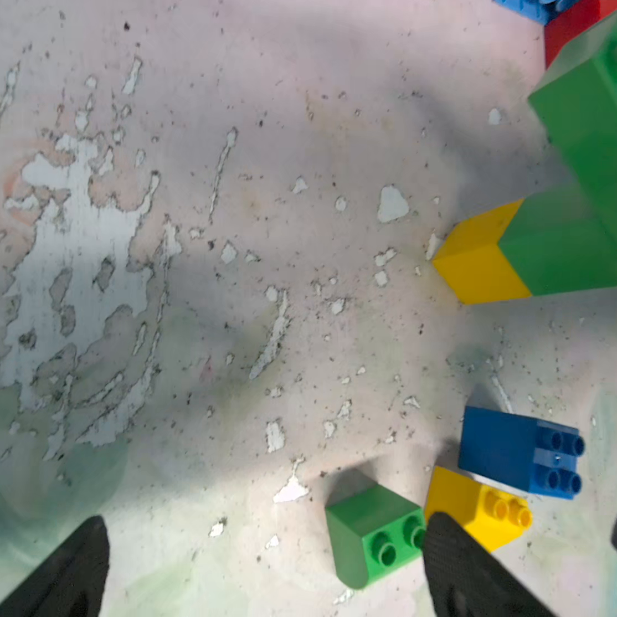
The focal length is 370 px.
Q: Which side of the frame should the arm head for if it wants to avoid the yellow brick seen at (494, 514): left or right?
A: left
Q: Scanning the photo from left to right, which object comes up first: the small green brick seen at (376, 523) or the yellow brick seen at (494, 514)?
A: the small green brick
Q: If the image were rotated 180 degrees, which side would the blue brick seen at (524, 452) be on, left or right?
A: left
